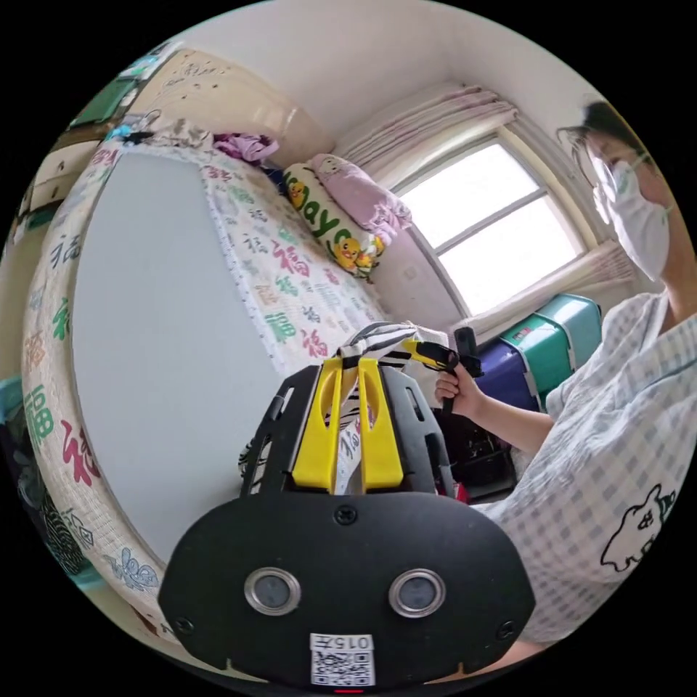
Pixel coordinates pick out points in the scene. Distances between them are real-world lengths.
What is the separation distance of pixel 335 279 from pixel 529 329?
3.465 feet

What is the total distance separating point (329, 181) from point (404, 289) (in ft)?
2.716

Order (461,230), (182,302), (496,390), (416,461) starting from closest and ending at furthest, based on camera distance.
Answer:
1. (416,461)
2. (182,302)
3. (496,390)
4. (461,230)

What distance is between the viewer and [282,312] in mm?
535

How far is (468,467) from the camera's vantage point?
899 millimetres

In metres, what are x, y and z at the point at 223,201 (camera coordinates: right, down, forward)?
(-0.464, -0.564, 0.527)

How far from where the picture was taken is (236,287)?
43.2cm

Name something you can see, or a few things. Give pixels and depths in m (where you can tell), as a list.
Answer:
- striped shirt (377, 341)
- bed (287, 265): 0.664 m

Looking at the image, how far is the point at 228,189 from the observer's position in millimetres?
574

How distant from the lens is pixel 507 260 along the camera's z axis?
1111 mm

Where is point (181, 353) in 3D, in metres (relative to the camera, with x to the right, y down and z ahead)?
(-0.282, -0.005, 0.273)

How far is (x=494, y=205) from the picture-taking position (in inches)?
40.75

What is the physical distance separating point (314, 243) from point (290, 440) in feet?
3.579

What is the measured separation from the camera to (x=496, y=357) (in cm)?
88.7

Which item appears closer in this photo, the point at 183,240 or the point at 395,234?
the point at 183,240

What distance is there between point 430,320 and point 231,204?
50.47 inches

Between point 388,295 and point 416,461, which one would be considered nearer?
point 416,461

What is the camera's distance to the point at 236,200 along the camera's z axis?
1.934 feet
